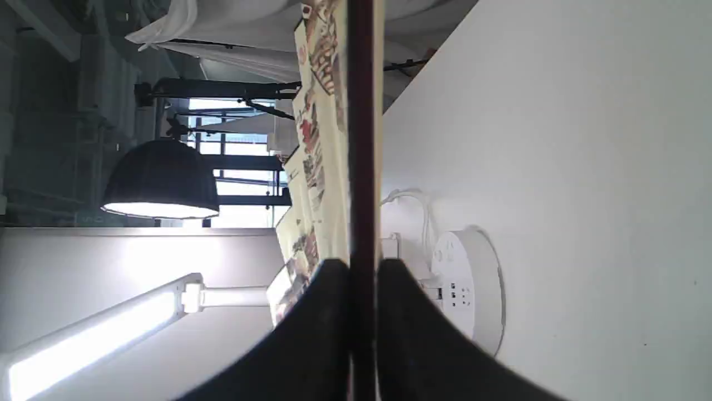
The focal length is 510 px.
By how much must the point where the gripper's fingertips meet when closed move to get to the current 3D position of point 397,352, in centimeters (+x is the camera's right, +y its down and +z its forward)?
(0.5, -0.3, -4.5)

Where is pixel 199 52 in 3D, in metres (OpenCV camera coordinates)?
(-0.795, -0.589, 2.498)

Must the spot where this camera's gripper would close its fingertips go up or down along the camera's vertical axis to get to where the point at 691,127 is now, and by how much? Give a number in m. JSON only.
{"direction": "up", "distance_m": 0.055}

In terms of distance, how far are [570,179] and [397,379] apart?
1.232 feet

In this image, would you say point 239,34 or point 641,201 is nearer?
point 641,201

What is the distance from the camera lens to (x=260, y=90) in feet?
7.969

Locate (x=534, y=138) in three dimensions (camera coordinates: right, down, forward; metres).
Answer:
(0.157, -0.031, 0.464)

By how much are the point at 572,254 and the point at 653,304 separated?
3.54 inches

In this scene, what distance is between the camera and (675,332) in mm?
293

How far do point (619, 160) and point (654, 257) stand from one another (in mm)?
70

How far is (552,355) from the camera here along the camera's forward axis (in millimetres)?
419

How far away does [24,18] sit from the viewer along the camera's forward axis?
4.053 m

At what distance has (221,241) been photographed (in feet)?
11.936

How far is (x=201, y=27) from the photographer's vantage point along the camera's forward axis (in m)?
2.256

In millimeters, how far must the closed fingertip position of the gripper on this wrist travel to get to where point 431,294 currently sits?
494

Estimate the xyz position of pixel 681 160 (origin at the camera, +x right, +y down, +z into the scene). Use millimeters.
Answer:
(184, -7, 293)

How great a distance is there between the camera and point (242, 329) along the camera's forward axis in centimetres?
349.4

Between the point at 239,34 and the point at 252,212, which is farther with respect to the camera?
the point at 252,212

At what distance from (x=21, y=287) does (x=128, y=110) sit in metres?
2.605

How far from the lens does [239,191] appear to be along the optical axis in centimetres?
544.5

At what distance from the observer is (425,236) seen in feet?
2.524

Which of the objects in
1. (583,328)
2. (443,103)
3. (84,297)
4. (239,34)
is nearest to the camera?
(583,328)

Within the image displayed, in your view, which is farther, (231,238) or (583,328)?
(231,238)

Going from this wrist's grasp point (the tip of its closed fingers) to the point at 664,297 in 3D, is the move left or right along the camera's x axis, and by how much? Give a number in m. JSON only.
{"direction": "right", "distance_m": 0.179}

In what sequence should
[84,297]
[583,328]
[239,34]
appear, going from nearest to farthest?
[583,328], [239,34], [84,297]

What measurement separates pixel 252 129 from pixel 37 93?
213.1 cm

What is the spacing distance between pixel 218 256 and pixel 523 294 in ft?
11.081
